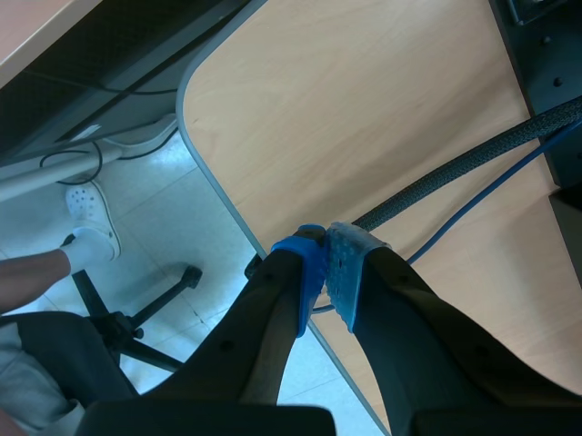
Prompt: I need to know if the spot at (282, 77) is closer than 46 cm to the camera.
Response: yes

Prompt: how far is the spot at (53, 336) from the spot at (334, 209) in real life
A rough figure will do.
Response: 71 cm

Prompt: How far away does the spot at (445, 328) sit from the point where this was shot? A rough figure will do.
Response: 7 cm

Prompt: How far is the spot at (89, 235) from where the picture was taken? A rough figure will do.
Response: 114 cm

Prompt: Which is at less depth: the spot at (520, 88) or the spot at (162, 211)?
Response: the spot at (520, 88)

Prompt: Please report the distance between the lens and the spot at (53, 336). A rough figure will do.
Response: 72 cm

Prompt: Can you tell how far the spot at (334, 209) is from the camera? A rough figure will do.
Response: 31 cm

